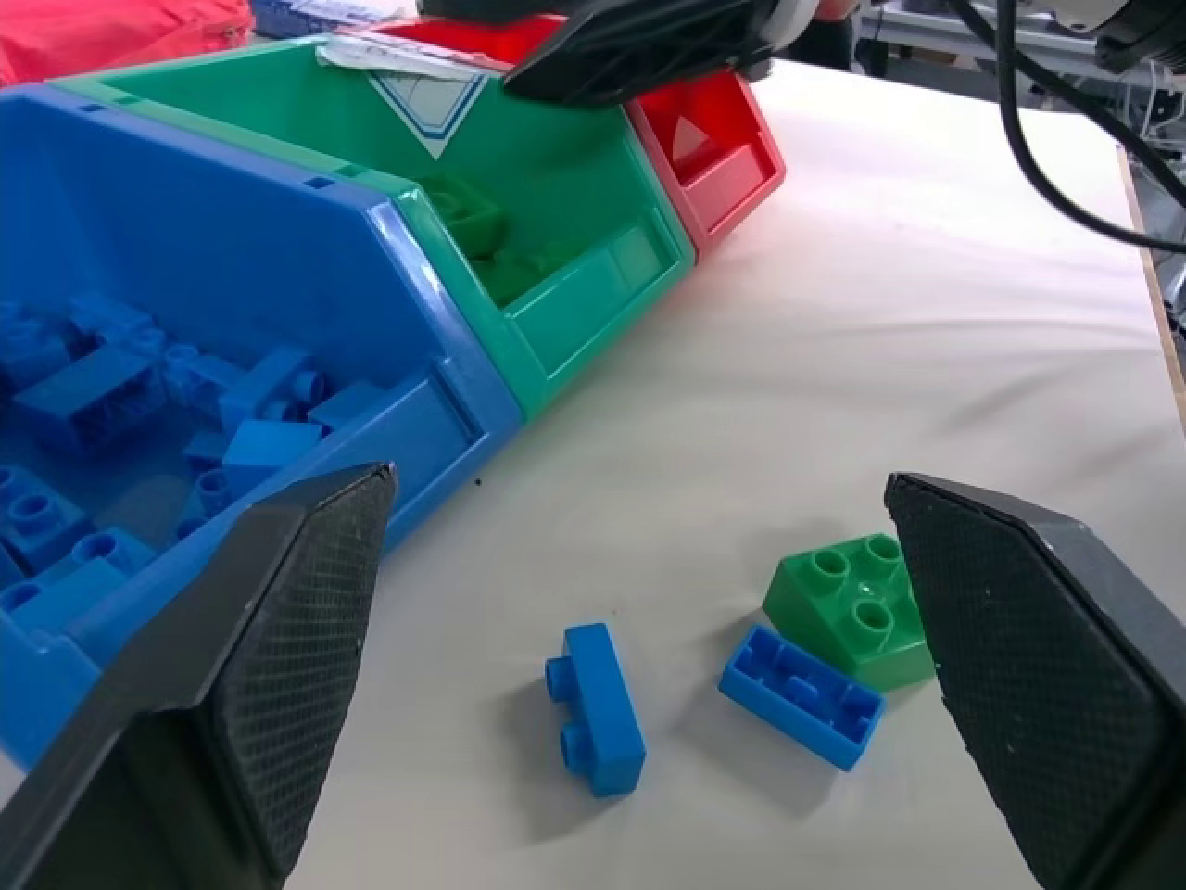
Prompt: The green block at (842, 597) to the blue block at (771, 677), how far, in centimetres?
Response: 2.7

Prompt: Grasp planning: width of the blue block at (771, 677), in centimetres?
Response: 1.7

Prompt: How long is the blue block at (771, 677), in centimetres?
Response: 3.3

